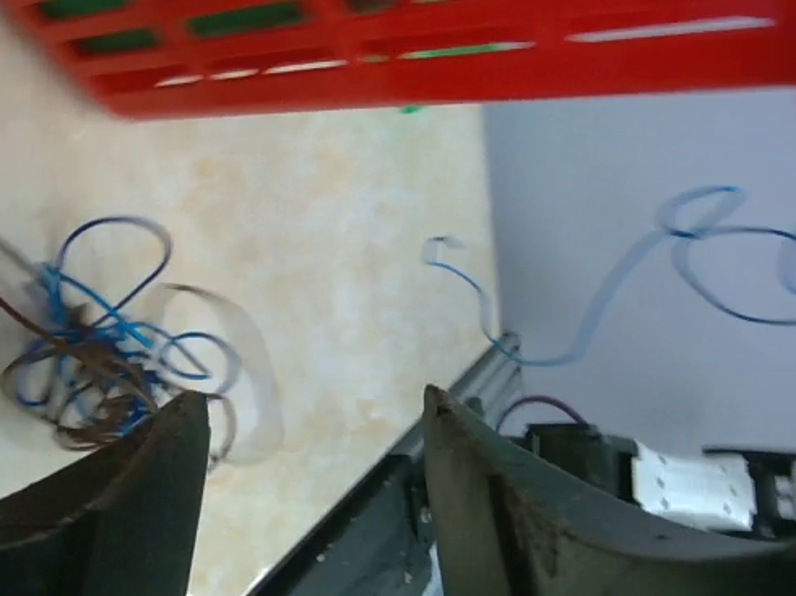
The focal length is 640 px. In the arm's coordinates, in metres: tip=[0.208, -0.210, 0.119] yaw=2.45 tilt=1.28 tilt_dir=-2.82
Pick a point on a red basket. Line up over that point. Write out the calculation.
Red basket: at (504, 13)
Where the gripper would land: (10, 395)
Gap right in the picture ≈ 0.008 m
Gap up in the picture ≈ 0.087 m
Picture right, in the arm's axes = (cos(yaw), sin(yaw)) = (cos(2.45), sin(2.45)) = (-0.770, 0.638)
Picture up, in the arm's axes = (-sin(yaw), cos(yaw)) = (-0.638, -0.770)
Move = gap right × picture right + gap up × picture up = 0.008 × (-0.770, 0.638) + 0.087 × (-0.638, -0.770) = (-0.062, -0.062) m
Goal = tip + move = (0.208, -0.210) + (-0.062, -0.062) = (0.146, -0.272) m
Distance to move = √((-0.062)² + (-0.062)²) = 0.088 m
Lined up before the move (within 0.02 m)? 0.088 ≥ 0.02, so no
